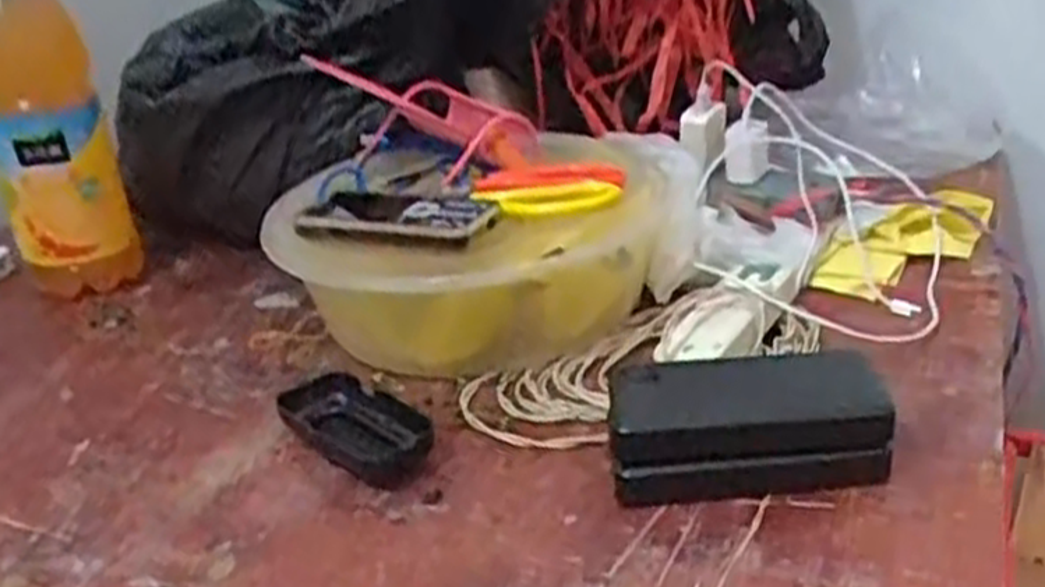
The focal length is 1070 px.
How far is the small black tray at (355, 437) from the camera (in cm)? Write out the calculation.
Edges: (280, 392), (418, 471)
Actual size ≈ 9.7 cm
Size in pixels = √((418 − 280)² + (471 − 392)²) = 159 px
Depth = focal length × actual size ÷ size in pixels = 1070 × 9.7 ÷ 159 = 65.3 cm
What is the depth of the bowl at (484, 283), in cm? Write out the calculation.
Edges: (261, 249), (664, 194)
Actual size ≈ 29.9 cm
Size in pixels = √((664 − 261)² + (249 − 194)²) = 407 px
Depth = focal length × actual size ÷ size in pixels = 1070 × 29.9 ÷ 407 = 78.6 cm
